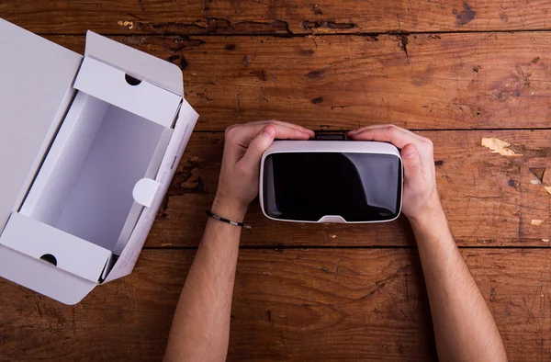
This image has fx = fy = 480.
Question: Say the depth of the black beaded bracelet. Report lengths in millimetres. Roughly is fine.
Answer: 711

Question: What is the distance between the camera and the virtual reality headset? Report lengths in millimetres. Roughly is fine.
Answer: 621

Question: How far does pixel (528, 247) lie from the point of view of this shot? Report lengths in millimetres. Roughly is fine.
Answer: 754

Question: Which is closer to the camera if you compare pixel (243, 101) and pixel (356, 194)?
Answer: pixel (356, 194)

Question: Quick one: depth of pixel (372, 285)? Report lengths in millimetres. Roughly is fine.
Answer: 759

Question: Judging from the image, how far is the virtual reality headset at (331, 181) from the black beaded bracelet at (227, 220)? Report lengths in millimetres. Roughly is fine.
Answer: 179

